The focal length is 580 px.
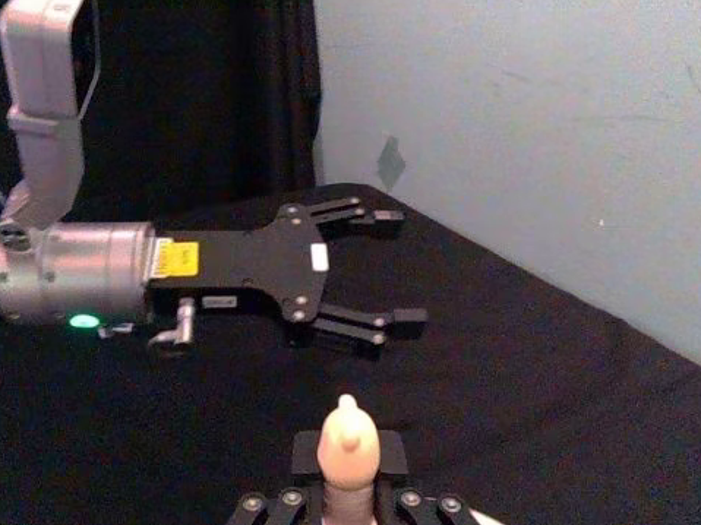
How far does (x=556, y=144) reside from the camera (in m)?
0.524

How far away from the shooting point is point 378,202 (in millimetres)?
767

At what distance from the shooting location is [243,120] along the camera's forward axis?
0.928m

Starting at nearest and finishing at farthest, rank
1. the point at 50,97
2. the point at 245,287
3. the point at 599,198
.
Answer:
1. the point at 50,97
2. the point at 245,287
3. the point at 599,198

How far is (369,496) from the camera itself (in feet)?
0.472

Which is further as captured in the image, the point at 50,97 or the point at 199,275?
the point at 199,275

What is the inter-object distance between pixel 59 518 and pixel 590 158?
1.558 ft

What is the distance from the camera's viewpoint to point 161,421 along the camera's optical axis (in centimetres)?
40.5

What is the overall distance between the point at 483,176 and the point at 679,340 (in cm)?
24.7

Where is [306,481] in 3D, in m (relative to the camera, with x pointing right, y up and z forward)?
(-0.011, -0.054, 0.142)

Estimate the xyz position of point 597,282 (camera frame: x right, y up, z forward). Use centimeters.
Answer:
(21.8, -1.8, 51.9)

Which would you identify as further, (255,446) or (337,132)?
(337,132)

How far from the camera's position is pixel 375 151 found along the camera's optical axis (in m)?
0.798

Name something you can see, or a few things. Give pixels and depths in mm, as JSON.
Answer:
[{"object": "bear-head spoon", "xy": [349, 446], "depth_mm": 137}]

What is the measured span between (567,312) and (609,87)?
188 millimetres

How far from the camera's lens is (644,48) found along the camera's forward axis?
431mm

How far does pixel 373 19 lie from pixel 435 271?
346 millimetres

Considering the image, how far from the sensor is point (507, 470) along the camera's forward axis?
0.363m
